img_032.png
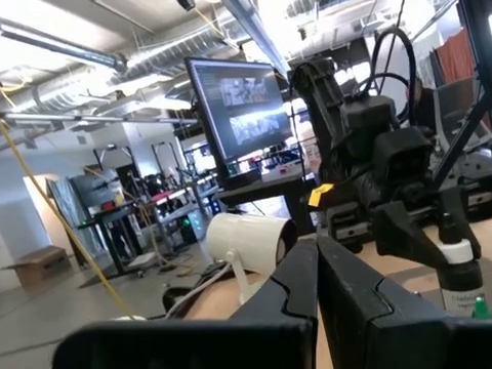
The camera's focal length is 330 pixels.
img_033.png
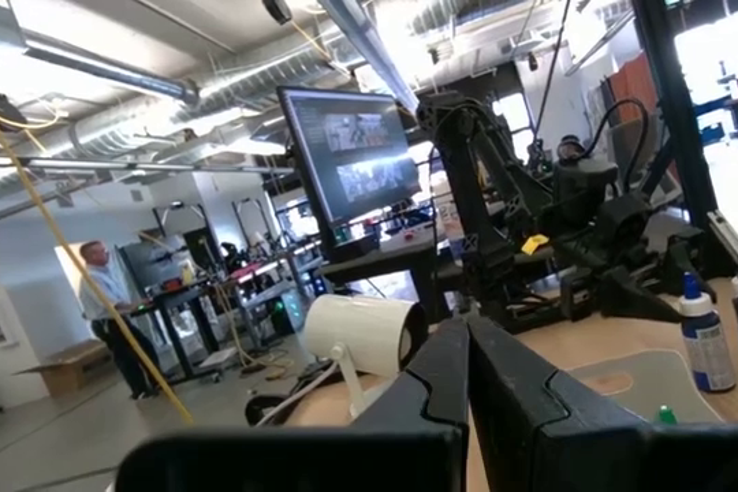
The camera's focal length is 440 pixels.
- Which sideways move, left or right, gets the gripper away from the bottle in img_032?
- left
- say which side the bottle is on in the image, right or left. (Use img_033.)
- right
